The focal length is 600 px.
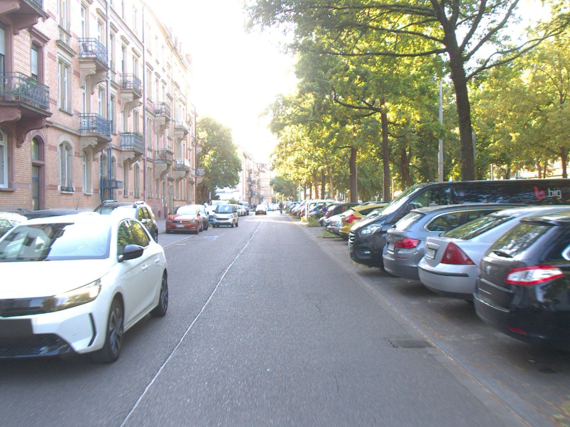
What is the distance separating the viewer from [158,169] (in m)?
49.4

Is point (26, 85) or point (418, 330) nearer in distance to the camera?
point (418, 330)

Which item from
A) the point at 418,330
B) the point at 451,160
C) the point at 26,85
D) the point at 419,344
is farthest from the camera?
the point at 451,160

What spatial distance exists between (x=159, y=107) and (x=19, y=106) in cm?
2904

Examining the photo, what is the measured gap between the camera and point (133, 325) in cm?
685

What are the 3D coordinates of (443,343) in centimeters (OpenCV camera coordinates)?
(180, 142, 683)

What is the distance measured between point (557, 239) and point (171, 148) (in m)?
53.2

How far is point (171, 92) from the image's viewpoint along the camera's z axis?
57.1 m

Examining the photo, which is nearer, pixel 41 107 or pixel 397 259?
pixel 397 259

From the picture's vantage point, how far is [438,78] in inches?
845

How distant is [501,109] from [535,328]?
26960 mm

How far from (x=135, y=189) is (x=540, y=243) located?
39420 mm

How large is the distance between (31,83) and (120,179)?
16.6 m

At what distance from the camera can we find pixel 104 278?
595 centimetres

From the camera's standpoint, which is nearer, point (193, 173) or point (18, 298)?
point (18, 298)

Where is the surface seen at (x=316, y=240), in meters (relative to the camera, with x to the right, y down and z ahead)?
(1.36, 1.11, 25.81)

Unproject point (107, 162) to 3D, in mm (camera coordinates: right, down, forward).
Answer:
(-10417, -2851, 35315)

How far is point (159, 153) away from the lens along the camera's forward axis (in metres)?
49.3

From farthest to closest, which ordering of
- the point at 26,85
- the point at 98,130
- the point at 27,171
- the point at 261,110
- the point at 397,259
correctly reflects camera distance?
the point at 261,110 → the point at 98,130 → the point at 27,171 → the point at 26,85 → the point at 397,259

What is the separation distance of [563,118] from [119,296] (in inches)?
1047

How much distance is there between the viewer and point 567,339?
5221 mm

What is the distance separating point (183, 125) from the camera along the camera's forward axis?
5828 centimetres

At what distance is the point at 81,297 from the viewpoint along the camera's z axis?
18.9 feet
